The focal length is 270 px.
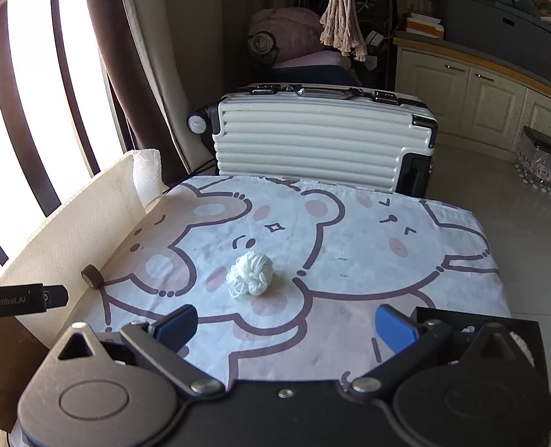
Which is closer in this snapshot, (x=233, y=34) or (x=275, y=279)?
(x=275, y=279)

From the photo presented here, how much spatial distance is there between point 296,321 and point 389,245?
0.22m

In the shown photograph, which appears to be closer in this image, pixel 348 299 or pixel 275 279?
pixel 348 299

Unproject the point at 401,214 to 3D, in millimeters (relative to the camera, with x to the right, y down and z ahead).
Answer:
(249, -20, 508)

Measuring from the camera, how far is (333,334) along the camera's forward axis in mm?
333

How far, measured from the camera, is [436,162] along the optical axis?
106.5 cm

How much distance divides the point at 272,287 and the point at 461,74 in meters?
1.32

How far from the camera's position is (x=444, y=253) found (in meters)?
0.42

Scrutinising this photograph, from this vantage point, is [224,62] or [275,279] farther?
[224,62]

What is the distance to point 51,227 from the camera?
35.9cm

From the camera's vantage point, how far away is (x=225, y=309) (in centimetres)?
37.6

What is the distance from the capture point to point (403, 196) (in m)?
0.53

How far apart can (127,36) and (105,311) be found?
20.86 inches

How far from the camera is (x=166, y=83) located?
50.7 cm

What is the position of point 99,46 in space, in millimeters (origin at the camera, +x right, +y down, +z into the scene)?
(-382, -386, 408)

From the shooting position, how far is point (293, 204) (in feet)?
1.81

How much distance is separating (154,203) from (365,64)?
3.258 feet
